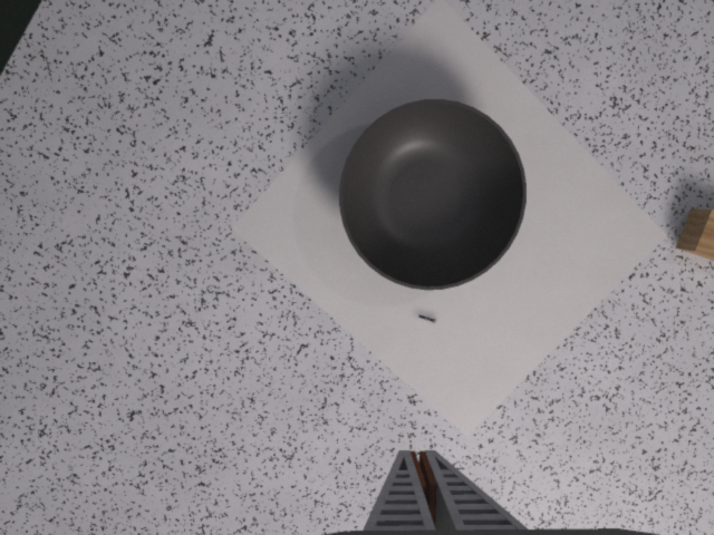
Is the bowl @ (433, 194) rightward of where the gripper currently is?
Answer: Yes.
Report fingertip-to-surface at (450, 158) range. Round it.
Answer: Roughly 14 in.
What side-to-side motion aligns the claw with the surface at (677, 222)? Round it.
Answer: Right by 12 in.
